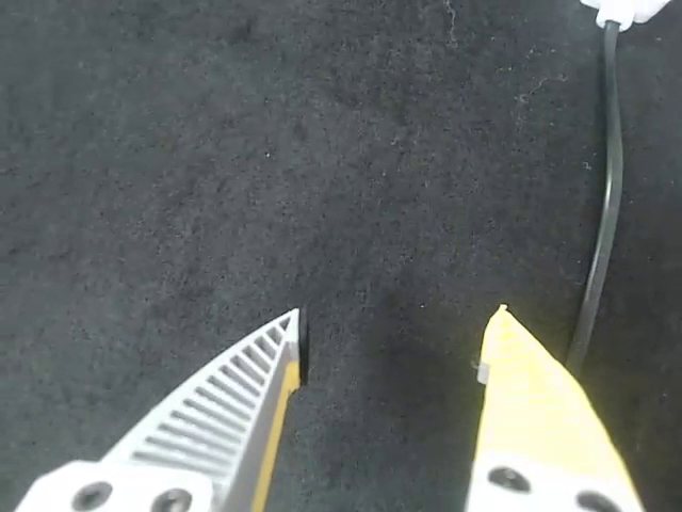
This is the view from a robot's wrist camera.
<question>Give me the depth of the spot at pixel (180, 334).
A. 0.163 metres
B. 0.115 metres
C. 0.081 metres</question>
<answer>A</answer>
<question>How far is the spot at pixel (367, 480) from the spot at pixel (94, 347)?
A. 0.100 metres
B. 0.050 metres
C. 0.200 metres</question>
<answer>A</answer>
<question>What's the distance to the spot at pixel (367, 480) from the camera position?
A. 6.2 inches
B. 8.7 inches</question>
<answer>A</answer>
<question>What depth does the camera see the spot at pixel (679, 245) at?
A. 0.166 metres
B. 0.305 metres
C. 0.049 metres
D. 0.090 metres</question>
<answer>A</answer>
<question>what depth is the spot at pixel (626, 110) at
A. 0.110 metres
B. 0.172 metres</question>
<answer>B</answer>
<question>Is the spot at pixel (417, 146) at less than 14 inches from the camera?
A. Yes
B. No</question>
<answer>A</answer>
